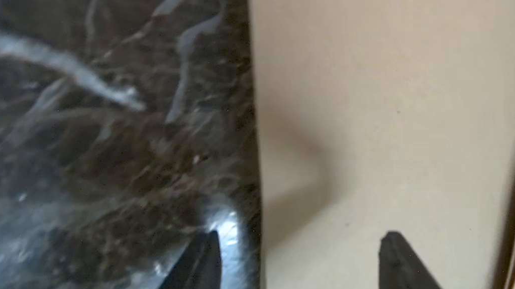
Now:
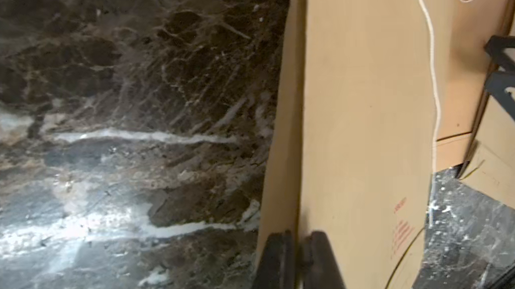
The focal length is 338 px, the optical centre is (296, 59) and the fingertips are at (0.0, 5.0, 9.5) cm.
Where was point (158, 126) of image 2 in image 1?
out of view
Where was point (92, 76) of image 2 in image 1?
[181, 240]
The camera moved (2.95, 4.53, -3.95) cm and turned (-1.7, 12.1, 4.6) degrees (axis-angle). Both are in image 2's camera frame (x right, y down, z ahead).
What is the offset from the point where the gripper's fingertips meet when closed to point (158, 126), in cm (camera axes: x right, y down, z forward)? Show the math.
In image 1: out of view, so can't triangulate
Depth by eye ≈ 15.1 cm
Right of the camera ≈ -6.2 cm
Down from the camera ≈ 2.8 cm
Offset = (right, down, depth) - fingertips = (-6.2, 2.8, 15.1) - (0.0, 5.0, 9.5) = (-6.2, -2.2, 5.6) cm
Would the fingertips close on that exact spot? no
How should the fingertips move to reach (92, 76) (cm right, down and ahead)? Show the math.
In image 1: (181, 240)
Lens distortion: small
With the camera's turn undone = (181, 240) rotated by (1.7, -12.1, -4.6) degrees = (113, 256)
Shift in y = 256 - 76 = 180 px
Pixels from centre = 256 - 59 = 197 px
Depth = (focal length · move down - pixels from centre · move ahead) / shift = (338 · 4.53 - 197 · (-3.95)) / 180 = (1531.14 - (-778.15)) / 180 = 2309.29 / 180 = 12.8 cm
Right of the camera = (x - centre x) · depth / focal length = (92 - 296) · 12.8 / 338 = -7.7 cm
Down from the camera = (y - centre y) · depth / focal length = (76 - 59) · 12.8 / 338 = 0.6 cm
Offset = (right, down, depth) - fingertips = (-7.7, 0.6, 12.8) - (0.0, 5.0, 9.5) = (-7.7, -4.4, 3.3) cm
Would the fingertips close on that exact spot? no
